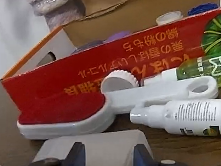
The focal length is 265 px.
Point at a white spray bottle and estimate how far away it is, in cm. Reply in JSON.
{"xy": [190, 116], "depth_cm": 19.5}
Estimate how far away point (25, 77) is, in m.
0.332
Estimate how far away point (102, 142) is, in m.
0.155
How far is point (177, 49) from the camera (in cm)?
26.5
